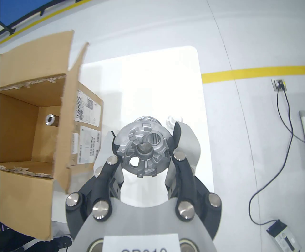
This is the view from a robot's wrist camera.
Input: how far away is the surface at (x=149, y=171) from the camera in this shot
Use a full sentence.
Output: The surface at (x=149, y=171) is at a depth of 103 millimetres.
Input: Which is farther away in this picture, the surface at (x=61, y=59) or the toothed metal hub seen at (x=143, y=152)? Use a full sentence.
Output: Between the surface at (x=61, y=59) and the toothed metal hub seen at (x=143, y=152), the object deeper in the scene is the surface at (x=61, y=59).
Input: Tell me the distance from the viewpoint to the surface at (x=167, y=20). Use a full sentence.
Output: The camera is separated from the surface at (x=167, y=20) by 1235 millimetres.
Input: What's the depth of the surface at (x=161, y=130) in this frame? Use a full sentence.
Output: The depth of the surface at (x=161, y=130) is 102 millimetres.
Input: Compare the depth of the surface at (x=217, y=176) and the surface at (x=43, y=195); which is closer to the camera? Use a full sentence.
Output: In this photo, of the surface at (x=217, y=176) and the surface at (x=43, y=195), the one closer to the camera is the surface at (x=43, y=195).
